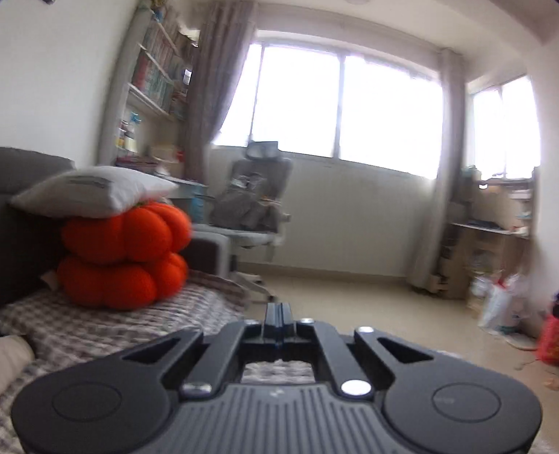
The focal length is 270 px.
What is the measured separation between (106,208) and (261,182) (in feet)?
4.32

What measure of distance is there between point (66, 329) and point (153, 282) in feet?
0.80

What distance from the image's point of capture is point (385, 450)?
36 millimetres

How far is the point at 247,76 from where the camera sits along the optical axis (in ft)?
7.19

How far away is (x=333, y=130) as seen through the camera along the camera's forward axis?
2.31m

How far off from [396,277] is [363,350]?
2.60 m

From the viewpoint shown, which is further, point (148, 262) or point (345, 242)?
point (345, 242)

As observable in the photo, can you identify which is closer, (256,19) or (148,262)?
(148,262)

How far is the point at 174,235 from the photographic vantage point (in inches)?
25.35

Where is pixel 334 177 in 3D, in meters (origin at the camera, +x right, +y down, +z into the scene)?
(0.482, -0.435, 2.327)

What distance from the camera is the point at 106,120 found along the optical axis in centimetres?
114.9

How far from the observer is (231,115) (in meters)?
2.23

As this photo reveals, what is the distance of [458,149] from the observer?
2142 mm

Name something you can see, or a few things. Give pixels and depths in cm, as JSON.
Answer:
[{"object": "grey quilt", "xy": [108, 319], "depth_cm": 46.4}]

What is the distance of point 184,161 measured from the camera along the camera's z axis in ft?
6.77

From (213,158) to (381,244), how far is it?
167.0 cm

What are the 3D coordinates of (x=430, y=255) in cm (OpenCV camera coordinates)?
(135.7, 23.6, 217.2)

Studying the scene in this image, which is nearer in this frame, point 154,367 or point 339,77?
point 154,367
